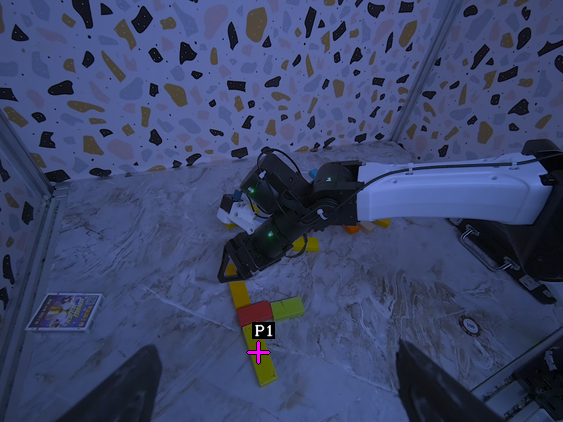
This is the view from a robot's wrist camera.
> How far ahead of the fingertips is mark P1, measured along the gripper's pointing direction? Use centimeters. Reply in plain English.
The fingertips would draw level with mark P1 after a forward move of 19.4 centimeters.
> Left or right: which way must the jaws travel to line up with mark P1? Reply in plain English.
With the gripper as reference, mark P1 sits to the left.
